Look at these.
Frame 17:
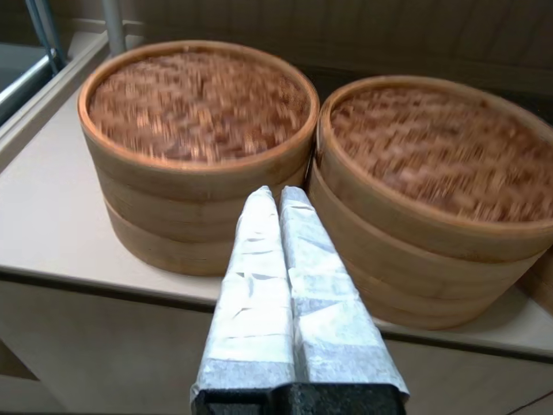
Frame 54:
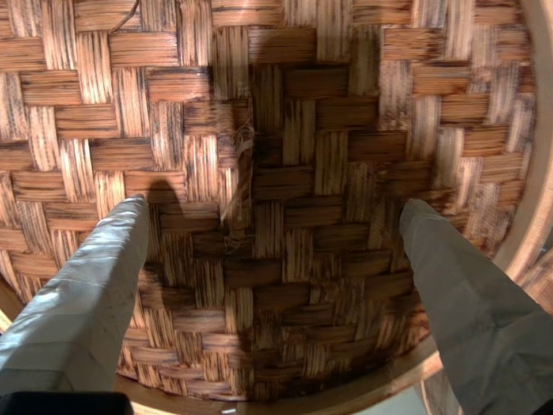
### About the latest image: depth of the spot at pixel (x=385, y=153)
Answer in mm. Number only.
159

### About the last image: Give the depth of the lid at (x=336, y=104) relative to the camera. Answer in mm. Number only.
150

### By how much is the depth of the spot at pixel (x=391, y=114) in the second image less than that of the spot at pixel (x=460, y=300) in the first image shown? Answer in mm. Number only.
218

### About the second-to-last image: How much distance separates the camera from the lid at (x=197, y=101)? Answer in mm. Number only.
411

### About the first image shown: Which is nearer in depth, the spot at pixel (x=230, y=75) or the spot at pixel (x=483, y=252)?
spot at pixel (x=483, y=252)

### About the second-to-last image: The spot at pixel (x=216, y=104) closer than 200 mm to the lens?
no

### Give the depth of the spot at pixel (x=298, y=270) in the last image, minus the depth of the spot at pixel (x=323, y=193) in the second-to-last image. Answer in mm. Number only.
-210

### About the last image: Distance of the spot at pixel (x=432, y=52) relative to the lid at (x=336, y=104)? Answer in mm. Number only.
42

